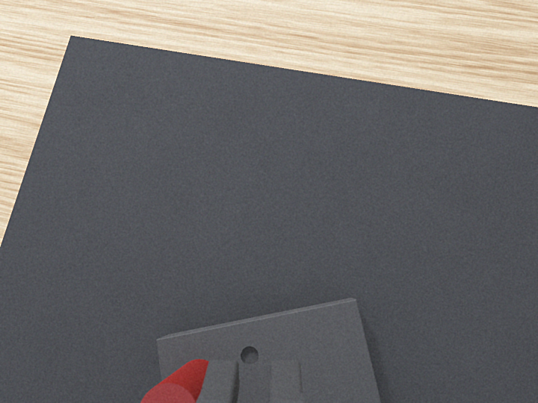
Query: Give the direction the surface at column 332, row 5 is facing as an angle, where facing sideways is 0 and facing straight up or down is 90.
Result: 90 degrees
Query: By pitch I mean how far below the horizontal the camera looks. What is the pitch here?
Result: 78 degrees
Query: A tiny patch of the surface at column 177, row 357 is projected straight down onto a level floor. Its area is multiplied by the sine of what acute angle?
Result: 90 degrees
